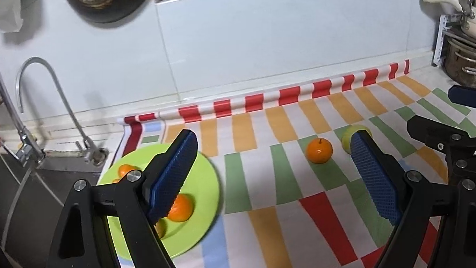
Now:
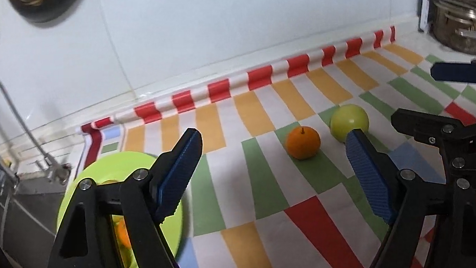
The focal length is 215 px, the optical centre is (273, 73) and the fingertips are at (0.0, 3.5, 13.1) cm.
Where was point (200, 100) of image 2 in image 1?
[237, 109]
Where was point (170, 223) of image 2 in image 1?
[208, 202]
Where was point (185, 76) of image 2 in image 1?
[226, 87]
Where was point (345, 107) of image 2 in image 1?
[355, 126]
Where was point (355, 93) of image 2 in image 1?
[366, 117]
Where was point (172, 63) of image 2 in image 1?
[217, 75]
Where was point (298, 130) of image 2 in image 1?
[316, 141]
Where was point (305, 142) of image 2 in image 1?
[321, 150]
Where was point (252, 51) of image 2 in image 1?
[285, 73]
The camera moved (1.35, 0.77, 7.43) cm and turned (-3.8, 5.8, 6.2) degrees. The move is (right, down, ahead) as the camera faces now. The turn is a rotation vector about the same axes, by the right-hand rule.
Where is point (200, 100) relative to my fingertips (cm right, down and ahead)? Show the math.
Match in image 1: (237, 109)
Lens distortion: too large to triangulate
Depth ~ 35.5 cm
Right of the camera ~ -12.6 cm
Down from the camera ~ 4.7 cm
From the fingertips = (right, down, depth) - fingertips = (-12.6, 4.7, 35.5) - (0.0, 3.5, 13.1) = (-12.6, 1.2, 22.4) cm
If I closed now, would that point be between the fingertips? no
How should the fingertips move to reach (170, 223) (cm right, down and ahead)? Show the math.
Match in image 1: (208, 202)
Lens distortion: too large to triangulate
Depth ~ 16.3 cm
Right of the camera ~ -10.6 cm
Down from the camera ~ 15.4 cm
From the fingertips = (right, down, depth) - fingertips = (-10.6, 15.4, 16.3) - (0.0, 3.5, 13.1) = (-10.6, 11.9, 3.2) cm
If I closed now, would that point be between the fingertips? no
